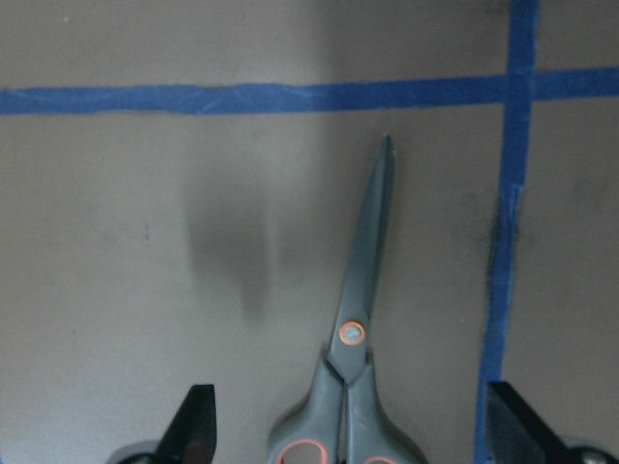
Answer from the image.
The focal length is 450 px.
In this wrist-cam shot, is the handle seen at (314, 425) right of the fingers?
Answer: no
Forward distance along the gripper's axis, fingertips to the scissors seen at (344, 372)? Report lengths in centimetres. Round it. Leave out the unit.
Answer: 4
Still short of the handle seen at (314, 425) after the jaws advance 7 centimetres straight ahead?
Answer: no
